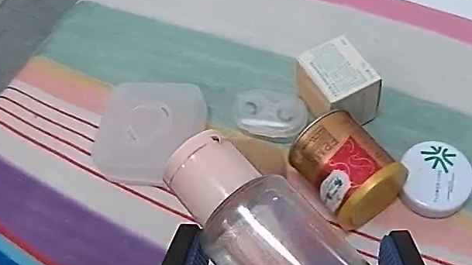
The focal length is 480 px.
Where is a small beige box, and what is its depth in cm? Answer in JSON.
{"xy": [332, 74], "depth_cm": 33.5}
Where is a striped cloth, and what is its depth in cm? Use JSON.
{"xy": [43, 239], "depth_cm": 32.2}
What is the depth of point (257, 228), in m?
0.108
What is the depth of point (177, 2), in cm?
46.3
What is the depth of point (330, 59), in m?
0.343
